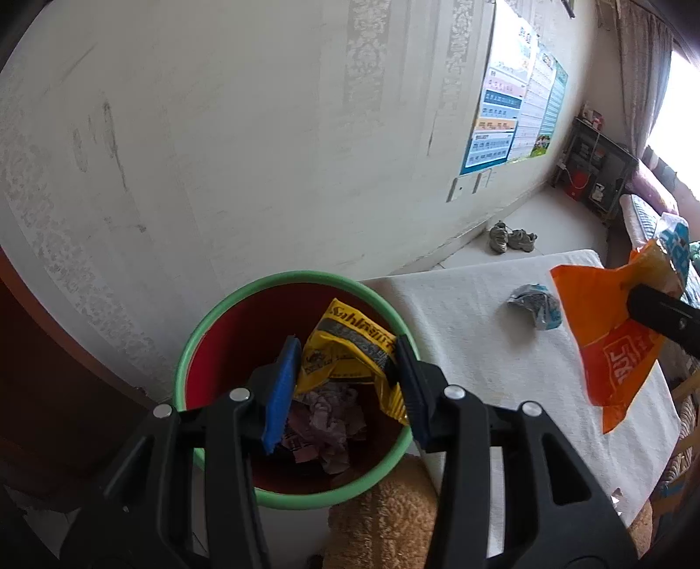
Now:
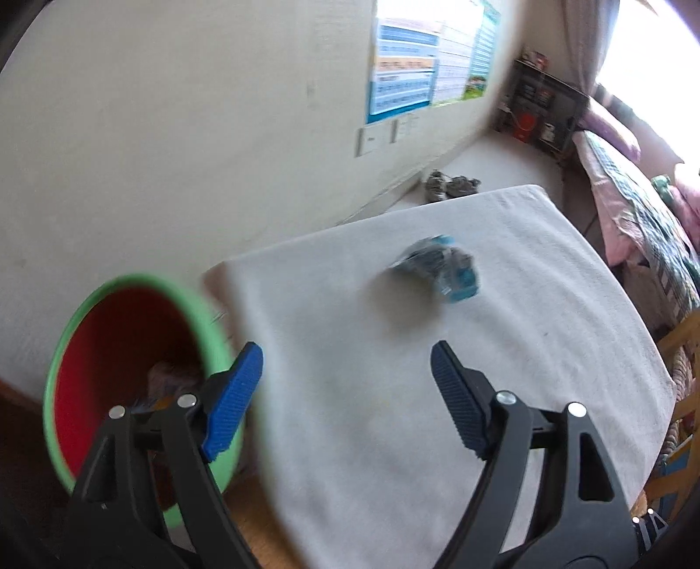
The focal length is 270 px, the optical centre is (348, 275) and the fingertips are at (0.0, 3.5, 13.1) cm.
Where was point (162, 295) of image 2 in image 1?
[351, 291]
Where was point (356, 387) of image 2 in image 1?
[491, 379]
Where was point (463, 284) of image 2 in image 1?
[552, 319]
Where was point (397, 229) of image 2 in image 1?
[506, 275]
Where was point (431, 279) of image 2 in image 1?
[533, 313]
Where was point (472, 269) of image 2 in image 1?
[558, 310]
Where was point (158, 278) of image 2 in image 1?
[343, 278]
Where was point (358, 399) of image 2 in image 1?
[492, 387]
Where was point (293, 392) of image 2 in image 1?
[454, 378]
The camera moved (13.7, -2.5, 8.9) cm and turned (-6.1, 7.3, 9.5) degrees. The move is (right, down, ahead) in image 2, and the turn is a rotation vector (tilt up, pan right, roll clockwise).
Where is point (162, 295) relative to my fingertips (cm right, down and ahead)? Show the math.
In image 1: (351, 291)
Lens distortion: too large to triangulate
Depth by eye ~ 20.3 cm
Right of the camera ~ -16.9 cm
Down from the camera ~ 1.8 cm
From the fingertips = (right, down, depth) - fingertips = (-16.9, 1.8, 20.3) - (0.0, 3.5, 13.1) = (-16.9, -1.7, 7.2) cm
Between the fingers? no
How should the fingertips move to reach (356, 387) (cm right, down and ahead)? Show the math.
In image 1: (491, 379)
Lens distortion: too large to triangulate
Depth by eye ~ 19.8 cm
Right of the camera ~ 0.6 cm
Down from the camera ~ 8.8 cm
From the fingertips = (right, down, depth) - fingertips = (0.6, 8.8, 19.8) - (0.0, 3.5, 13.1) = (0.6, 5.3, 6.7) cm
Between the fingers? no
